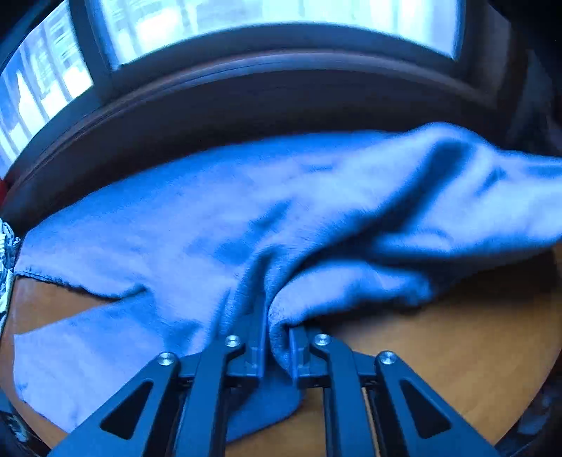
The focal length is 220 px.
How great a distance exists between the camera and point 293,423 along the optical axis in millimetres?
105

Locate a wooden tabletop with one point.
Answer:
(439, 352)

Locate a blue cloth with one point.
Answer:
(218, 224)

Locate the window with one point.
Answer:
(274, 18)
